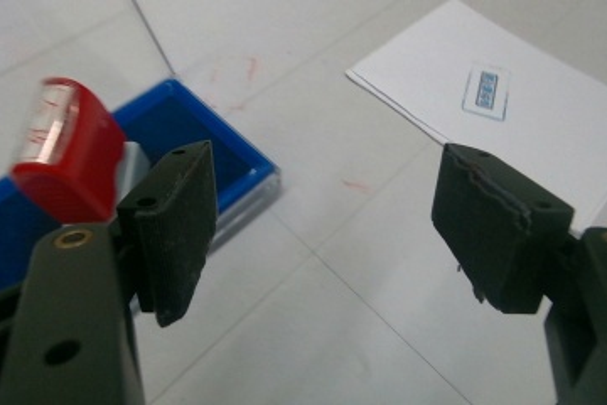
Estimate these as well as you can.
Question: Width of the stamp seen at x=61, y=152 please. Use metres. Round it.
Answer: 0.03 m

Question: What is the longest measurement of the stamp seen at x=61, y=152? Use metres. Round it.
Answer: 0.05 m

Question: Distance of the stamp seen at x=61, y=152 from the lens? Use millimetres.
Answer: 123 mm

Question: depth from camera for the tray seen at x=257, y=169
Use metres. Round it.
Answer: 0.17 m

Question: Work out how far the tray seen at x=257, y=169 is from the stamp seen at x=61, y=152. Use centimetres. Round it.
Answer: 8 cm

